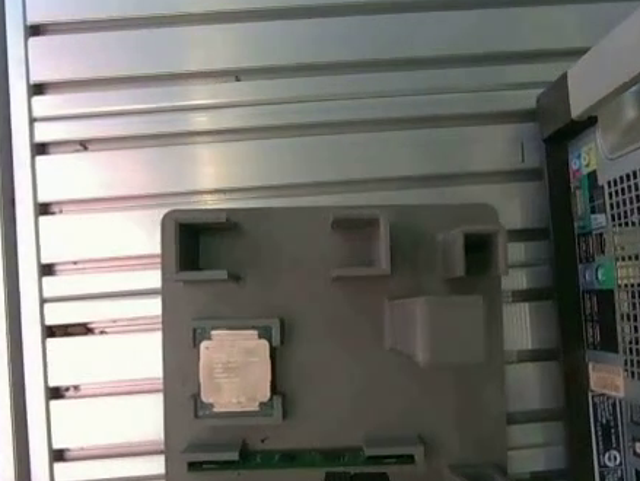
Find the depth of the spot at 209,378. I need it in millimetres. It's roughly 345 mm from the lens.
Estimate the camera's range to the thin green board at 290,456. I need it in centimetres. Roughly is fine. It's roughly 35 cm from the lens.
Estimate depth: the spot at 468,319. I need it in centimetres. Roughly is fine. Estimated at 23 cm.
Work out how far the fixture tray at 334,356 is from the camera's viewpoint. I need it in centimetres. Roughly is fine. Roughly 36 cm from the viewpoint.
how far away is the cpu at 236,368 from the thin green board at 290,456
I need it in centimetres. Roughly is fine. About 6 cm apart.
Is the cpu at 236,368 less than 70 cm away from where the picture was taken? yep
